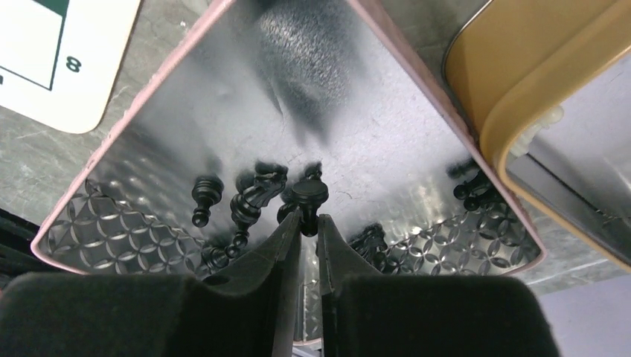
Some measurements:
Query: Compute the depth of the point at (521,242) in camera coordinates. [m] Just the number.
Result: 0.162
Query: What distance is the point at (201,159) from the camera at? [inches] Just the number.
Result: 6.5
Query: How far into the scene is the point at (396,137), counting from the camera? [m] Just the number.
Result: 0.157
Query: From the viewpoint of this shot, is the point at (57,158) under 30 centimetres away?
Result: yes
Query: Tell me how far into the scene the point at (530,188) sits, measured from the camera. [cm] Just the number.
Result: 11.3
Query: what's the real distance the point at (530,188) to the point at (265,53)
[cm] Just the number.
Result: 11.0
